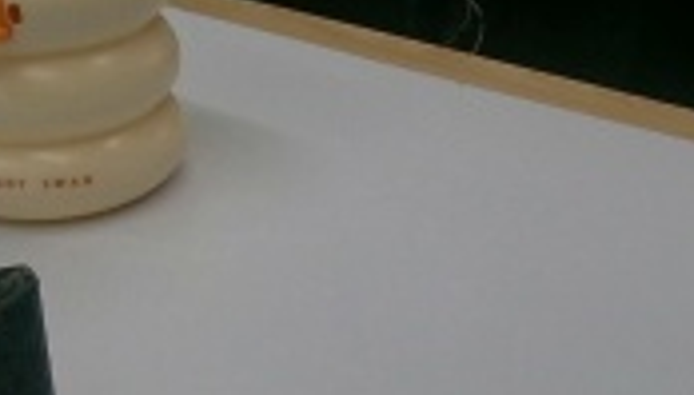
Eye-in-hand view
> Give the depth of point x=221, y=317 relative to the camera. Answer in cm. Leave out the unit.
28.4
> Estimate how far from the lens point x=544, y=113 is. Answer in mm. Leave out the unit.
435
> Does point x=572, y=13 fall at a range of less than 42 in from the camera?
no
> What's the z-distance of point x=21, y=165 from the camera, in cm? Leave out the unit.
31.8
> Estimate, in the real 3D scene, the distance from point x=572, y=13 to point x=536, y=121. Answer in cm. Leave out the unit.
147.3
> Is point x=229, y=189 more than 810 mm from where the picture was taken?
no
